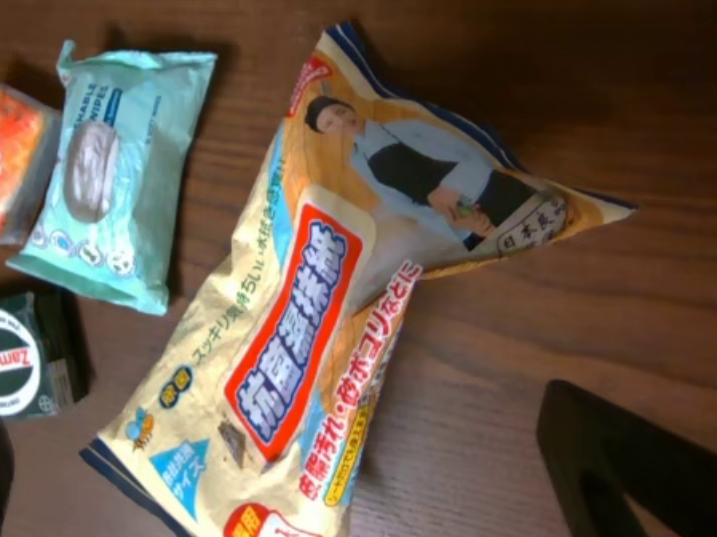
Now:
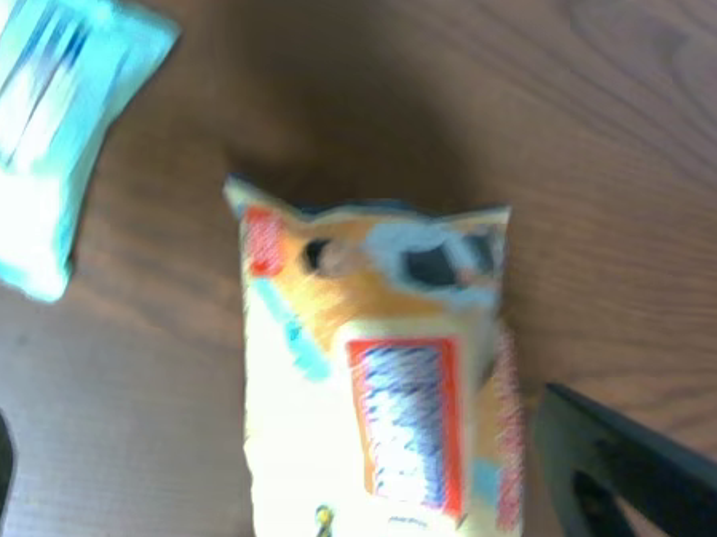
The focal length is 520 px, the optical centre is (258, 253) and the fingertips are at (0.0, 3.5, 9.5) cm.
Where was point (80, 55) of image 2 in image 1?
[118, 112]
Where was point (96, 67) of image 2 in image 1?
[135, 115]
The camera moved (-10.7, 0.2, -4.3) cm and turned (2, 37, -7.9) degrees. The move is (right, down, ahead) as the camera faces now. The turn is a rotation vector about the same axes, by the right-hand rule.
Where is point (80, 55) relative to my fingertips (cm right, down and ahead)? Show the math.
Match in image 1: (118, 112)
Lens distortion: small
With the camera's turn undone = (118, 112) rotated by (-2, -37, 7.9) degrees = (-361, 3)
Disparity in x = -361 - 80 = -441 px
Pixels from centre = -361 - 258 = -619 px
Depth = (focal length * move right - pixels from centre * move ahead) / disparity = (520 * (-10.7) - (-619) * (-4.3)) / (-441) = (-5564 - 2661.7) / (-441) = -8225.7 / (-441) = 18.7 cm
Right of the camera = (x - centre x) * depth / focal length = (80 - 258) * 18.7 / 520 = -6.4 cm
Down from the camera = (y - centre y) * depth / focal length = (55 - 253) * 18.7 / 520 = -7.1 cm
From the fingertips = (right, down, depth) - fingertips = (-6.4, -7.1, 18.7) - (0.0, 3.5, 9.5) = (-6.4, -10.6, 9.2) cm
Is that point where the fingertips would close? no
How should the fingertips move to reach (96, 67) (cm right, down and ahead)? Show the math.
Match in image 1: (135, 115)
Lens distortion: small
With the camera's turn undone = (135, 115) rotated by (-2, -37, 7.9) degrees = (-324, 18)
Disparity in x = -324 - 96 = -420 px
Pixels from centre = -324 - 258 = -582 px
Depth = (focal length * move right - pixels from centre * move ahead) / disparity = (520 * (-10.7) - (-582) * (-4.3)) / (-420) = (-5564 - 2502.6) / (-420) = -8066.6 / (-420) = 19.2 cm
Right of the camera = (x - centre x) * depth / focal length = (96 - 258) * 19.2 / 520 = -6.0 cm
Down from the camera = (y - centre y) * depth / focal length = (67 - 253) * 19.2 / 520 = -6.9 cm
From the fingertips = (right, down, depth) - fingertips = (-6.0, -6.9, 19.2) - (0.0, 3.5, 9.5) = (-6.0, -10.4, 9.7) cm
Is that point where the fingertips would close? no
